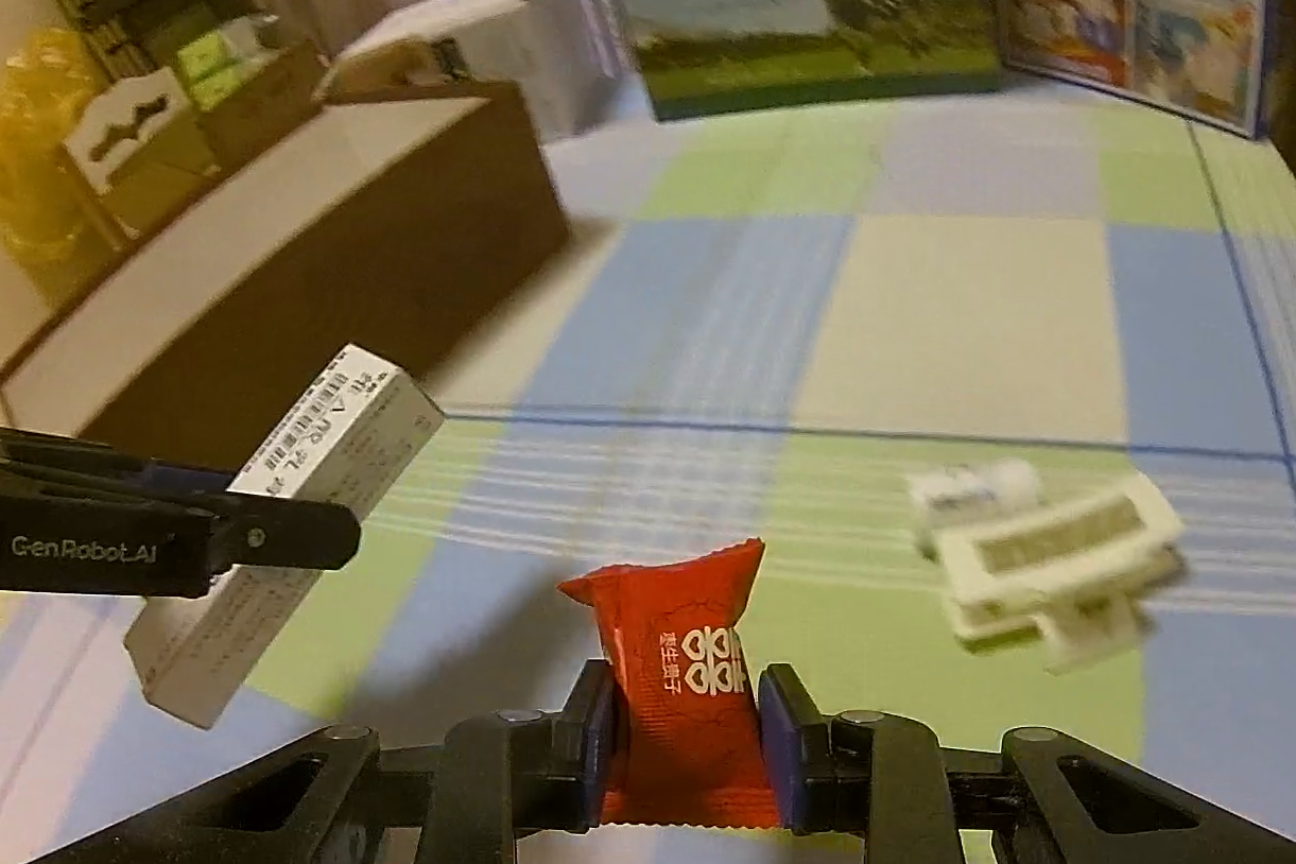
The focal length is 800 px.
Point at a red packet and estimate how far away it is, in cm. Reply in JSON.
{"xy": [687, 766], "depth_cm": 12.9}
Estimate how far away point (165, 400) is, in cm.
30.6
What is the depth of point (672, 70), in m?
0.541
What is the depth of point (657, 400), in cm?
37.0
